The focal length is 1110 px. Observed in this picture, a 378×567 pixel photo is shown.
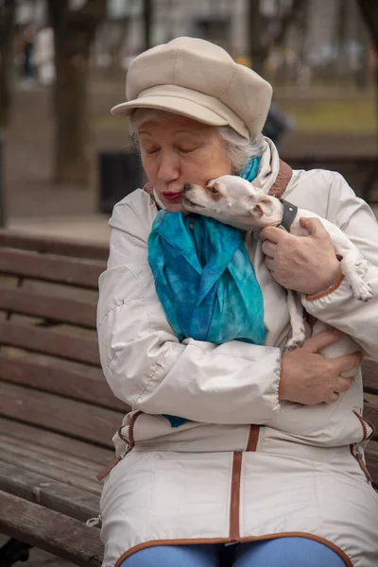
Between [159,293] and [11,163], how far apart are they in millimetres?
18344

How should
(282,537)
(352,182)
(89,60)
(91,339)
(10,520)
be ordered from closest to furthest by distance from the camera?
(282,537) → (10,520) → (91,339) → (352,182) → (89,60)

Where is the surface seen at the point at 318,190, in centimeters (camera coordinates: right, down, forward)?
(34, -24, 287)

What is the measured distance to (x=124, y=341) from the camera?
108 inches

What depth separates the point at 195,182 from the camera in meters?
2.77

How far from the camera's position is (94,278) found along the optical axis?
4.18m

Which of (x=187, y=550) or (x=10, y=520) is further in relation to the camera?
(x=10, y=520)

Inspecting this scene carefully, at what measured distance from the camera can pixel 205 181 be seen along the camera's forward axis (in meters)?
2.78

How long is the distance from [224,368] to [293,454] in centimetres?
28

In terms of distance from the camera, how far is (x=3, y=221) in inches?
452

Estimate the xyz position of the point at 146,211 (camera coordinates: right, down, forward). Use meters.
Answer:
(-0.11, -0.19, 2.95)

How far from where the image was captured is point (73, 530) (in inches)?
129

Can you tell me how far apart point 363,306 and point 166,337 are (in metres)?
0.49

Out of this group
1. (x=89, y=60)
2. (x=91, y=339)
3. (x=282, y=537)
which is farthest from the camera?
(x=89, y=60)

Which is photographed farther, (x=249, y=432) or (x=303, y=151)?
(x=303, y=151)

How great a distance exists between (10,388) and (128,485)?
6.07ft

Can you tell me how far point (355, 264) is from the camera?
2.63 meters

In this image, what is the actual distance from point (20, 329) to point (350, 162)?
7.29 meters

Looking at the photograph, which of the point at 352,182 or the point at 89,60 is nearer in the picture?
the point at 352,182

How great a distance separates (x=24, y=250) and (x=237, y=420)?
2241mm

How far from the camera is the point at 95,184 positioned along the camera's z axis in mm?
16797

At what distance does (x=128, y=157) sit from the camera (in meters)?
13.8

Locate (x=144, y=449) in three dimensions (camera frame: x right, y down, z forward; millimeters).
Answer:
(-115, 426, 2838)
